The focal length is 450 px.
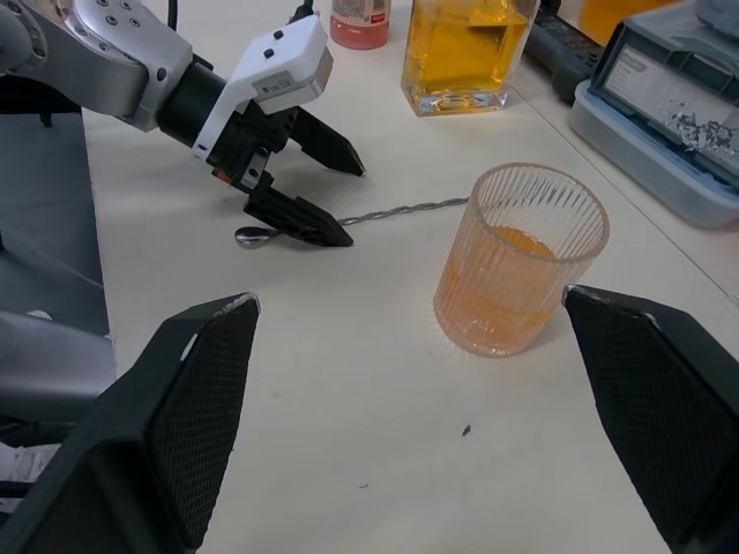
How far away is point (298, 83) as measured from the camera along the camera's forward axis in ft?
0.773

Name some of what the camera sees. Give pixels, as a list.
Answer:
- glass (520, 260)

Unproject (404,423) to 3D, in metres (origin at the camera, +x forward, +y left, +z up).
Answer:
(0.242, -0.019, -0.080)

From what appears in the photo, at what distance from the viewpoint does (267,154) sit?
0.901ft

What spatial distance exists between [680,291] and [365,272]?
0.733 ft

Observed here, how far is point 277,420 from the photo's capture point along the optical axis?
0.235m

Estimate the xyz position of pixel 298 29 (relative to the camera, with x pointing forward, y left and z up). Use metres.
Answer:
(0.237, 0.038, 0.129)

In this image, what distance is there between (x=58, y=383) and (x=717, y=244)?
57.6cm

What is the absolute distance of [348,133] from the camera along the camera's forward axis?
384 mm

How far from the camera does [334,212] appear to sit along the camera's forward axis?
0.326 m

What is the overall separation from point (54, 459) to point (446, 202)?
1.035 feet

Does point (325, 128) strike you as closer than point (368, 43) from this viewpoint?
Yes

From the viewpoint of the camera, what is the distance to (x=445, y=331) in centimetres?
27.9

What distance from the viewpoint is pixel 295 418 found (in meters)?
0.236

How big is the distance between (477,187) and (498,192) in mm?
25

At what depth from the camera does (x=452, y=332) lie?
0.889 ft

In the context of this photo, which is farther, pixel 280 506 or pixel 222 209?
pixel 222 209

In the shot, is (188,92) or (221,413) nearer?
(221,413)
